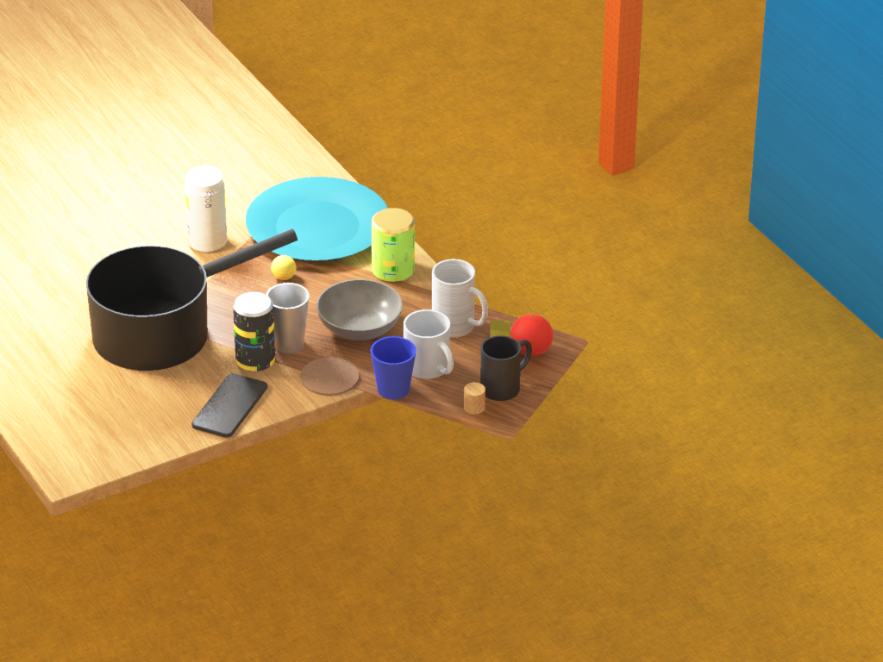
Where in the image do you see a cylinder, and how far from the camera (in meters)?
(474, 398), 4.985 meters

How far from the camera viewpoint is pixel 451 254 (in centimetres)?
659.8

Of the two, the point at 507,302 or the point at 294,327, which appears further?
the point at 507,302

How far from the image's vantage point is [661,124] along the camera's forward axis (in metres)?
7.002

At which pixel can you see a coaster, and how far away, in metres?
[329,376], 5.075 metres

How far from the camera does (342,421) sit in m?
6.147

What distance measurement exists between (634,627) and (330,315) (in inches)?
36.44

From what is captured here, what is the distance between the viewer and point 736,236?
21.838 ft

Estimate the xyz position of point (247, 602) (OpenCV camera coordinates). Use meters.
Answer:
(-0.361, 0.507, 5.721)

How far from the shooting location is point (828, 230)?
641.9 cm

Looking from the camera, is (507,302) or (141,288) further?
(507,302)

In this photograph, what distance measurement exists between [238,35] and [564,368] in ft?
7.945

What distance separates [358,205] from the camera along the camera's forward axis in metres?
5.456

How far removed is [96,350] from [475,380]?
0.639m

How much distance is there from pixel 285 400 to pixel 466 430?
1.139m

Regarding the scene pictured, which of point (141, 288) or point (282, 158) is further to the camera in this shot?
point (282, 158)

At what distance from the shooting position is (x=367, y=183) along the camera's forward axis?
6.810 m

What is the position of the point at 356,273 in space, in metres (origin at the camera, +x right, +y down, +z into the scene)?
(-0.147, -0.099, 5.309)

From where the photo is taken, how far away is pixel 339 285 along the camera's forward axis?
17.090 feet
